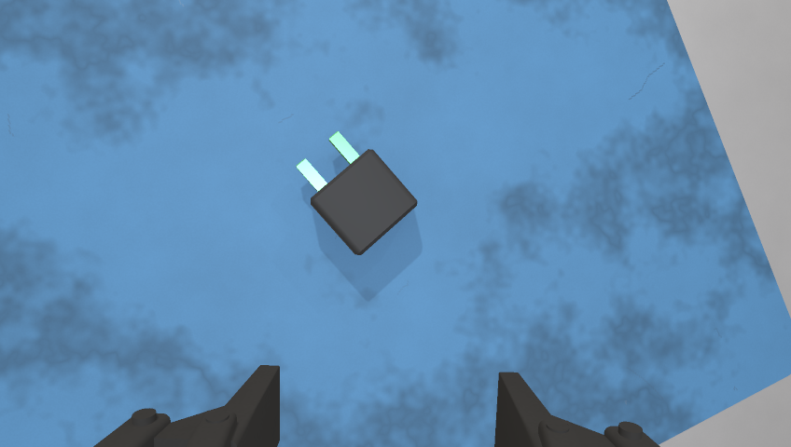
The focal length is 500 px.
200mm forward along the gripper axis — would that still leave it short of the plug? Answer: no
260mm forward along the gripper axis — would that still leave it short of the surface at (339,158)? Answer: no
320mm forward along the gripper axis — would that still leave it short of the surface at (497,220)? Answer: no
300mm forward along the gripper axis — would that still leave it short of the surface at (630,111)? Answer: no
Which vertical way does the arm shift, in its camera's picture, to aim straight at the plug? Answer in a sentence. Answer: For the jaws to point directly at the plug, the camera frame direction is up.
Give me the side offset to the plug, measured from the fingertips. Use millimetres. A rough figure will do. Answer in a sentence. Answer: The lateral shift required before the jaws line up with the plug is 16mm left.
